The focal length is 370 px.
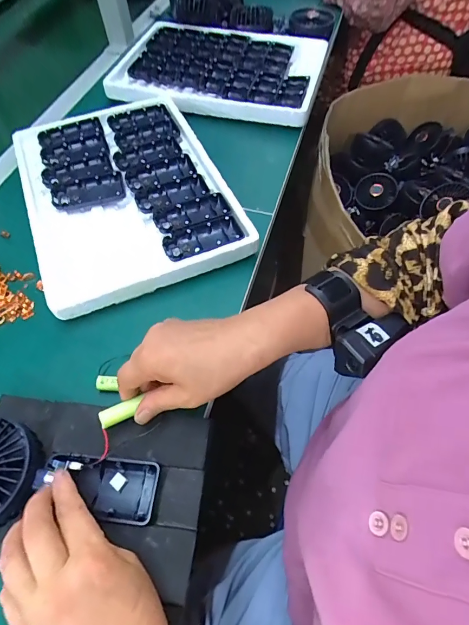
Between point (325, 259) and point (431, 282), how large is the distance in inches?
14.77

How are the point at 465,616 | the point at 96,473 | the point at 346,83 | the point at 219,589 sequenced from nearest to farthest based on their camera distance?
the point at 465,616, the point at 96,473, the point at 219,589, the point at 346,83

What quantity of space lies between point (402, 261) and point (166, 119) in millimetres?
421

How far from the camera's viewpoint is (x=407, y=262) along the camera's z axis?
0.32 m

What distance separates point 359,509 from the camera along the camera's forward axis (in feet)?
0.74

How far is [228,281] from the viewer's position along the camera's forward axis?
1.535 ft

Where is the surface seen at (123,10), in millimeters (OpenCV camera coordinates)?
(-201, -547, 668)

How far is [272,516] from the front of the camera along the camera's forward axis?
950 mm

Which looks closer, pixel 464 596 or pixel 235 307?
pixel 464 596

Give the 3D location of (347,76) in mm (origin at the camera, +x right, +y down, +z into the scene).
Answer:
(269, -561, 875)

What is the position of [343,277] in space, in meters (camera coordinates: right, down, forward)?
(0.093, -0.030, 0.316)

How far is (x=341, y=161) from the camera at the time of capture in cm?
78.7

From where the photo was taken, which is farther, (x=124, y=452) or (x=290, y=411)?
(x=290, y=411)

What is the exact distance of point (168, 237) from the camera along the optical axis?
17.67 inches

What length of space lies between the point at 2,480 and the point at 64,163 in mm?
416

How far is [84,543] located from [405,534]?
0.19 m

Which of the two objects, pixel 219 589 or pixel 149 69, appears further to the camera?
pixel 149 69

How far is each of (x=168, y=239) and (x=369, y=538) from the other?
1.177 ft

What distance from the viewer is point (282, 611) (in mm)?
411

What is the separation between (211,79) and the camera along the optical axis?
61.0cm

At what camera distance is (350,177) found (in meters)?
0.80

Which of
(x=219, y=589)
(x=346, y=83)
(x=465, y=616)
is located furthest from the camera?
(x=346, y=83)

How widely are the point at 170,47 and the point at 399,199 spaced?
528 millimetres
